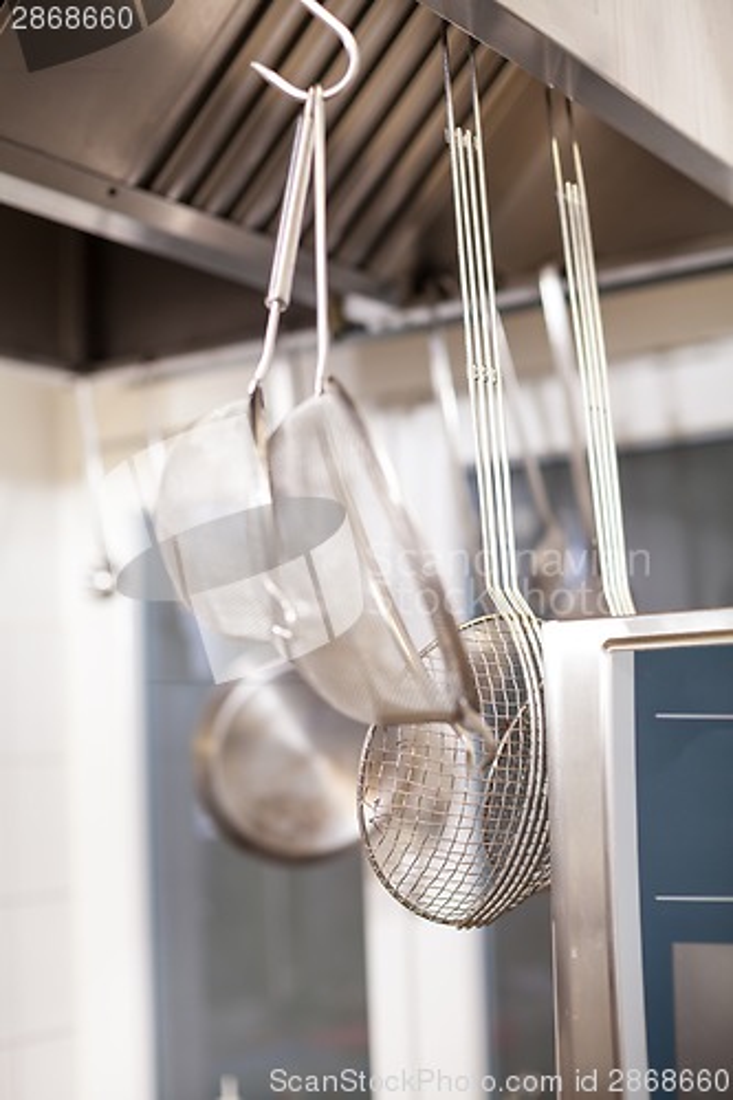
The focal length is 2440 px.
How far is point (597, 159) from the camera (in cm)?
186.4
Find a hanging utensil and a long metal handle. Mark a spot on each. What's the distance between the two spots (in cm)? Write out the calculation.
Hanging utensil: pixel (432, 773), depth ≈ 142.4 cm
Long metal handle: pixel (591, 377), depth ≈ 156.1 cm
Gap in the image plane ≈ 26.3 cm
Depth gap = 156.1 − 142.4 = 13.7 cm
Straight-line distance = √(gap in the image plane² + depth gap²) = √(26.3² + 13.7²) = 29.7 cm
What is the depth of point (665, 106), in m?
1.532
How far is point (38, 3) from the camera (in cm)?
152.5
